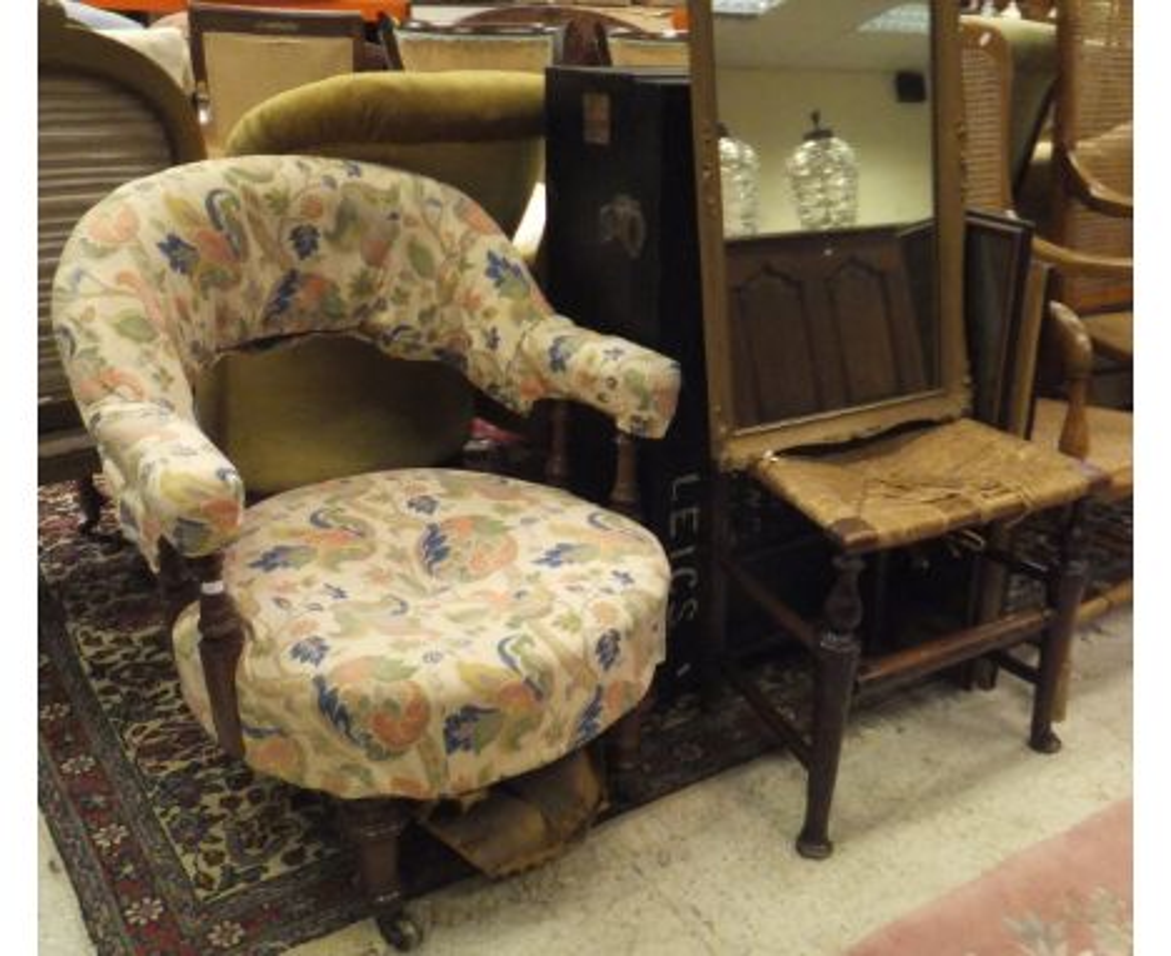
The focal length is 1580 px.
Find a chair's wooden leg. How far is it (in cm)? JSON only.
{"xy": [831, 704], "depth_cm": 203.0}
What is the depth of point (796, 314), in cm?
216.8
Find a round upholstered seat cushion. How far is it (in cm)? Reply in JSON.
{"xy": [431, 629], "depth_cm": 182.6}
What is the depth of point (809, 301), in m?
2.18
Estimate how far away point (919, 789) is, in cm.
223.5
